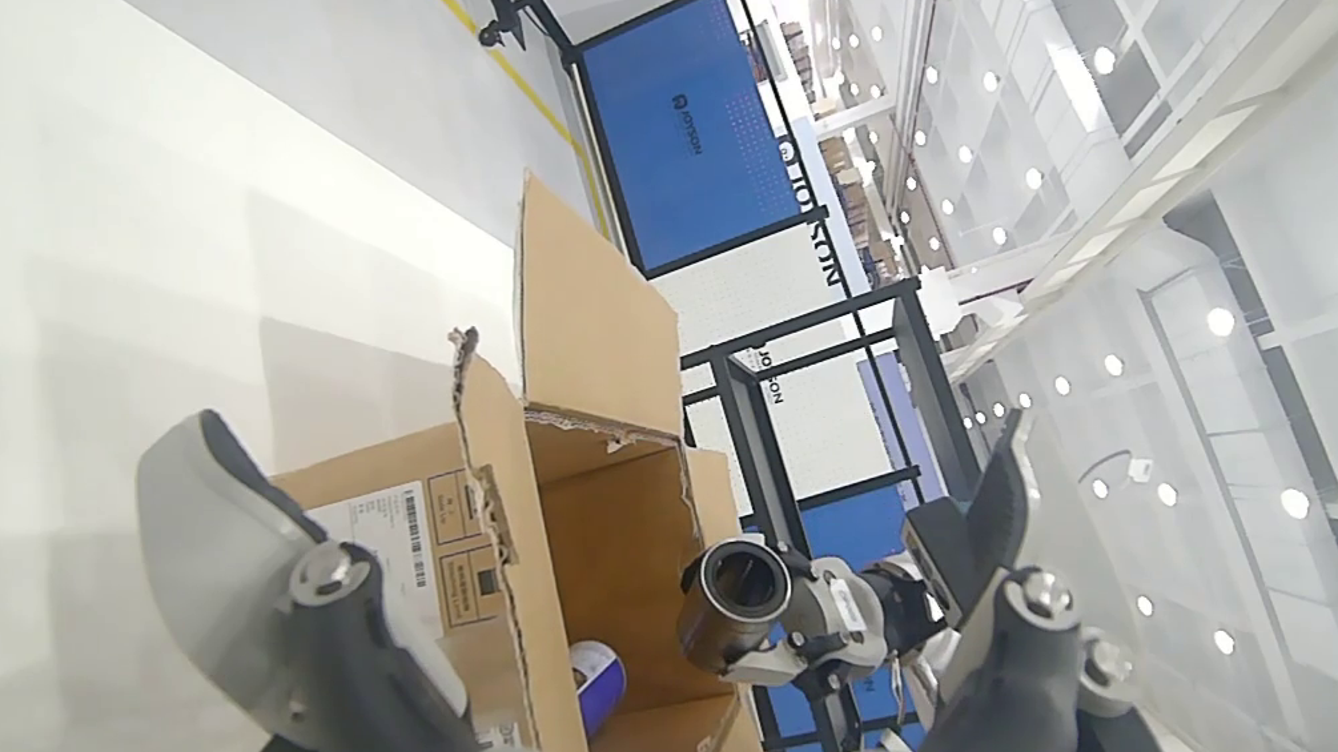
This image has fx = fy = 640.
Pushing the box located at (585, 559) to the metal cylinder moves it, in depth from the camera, closer
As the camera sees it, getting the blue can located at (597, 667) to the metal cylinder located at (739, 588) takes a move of 10.0cm right, 10.0cm up and 12.6cm back.
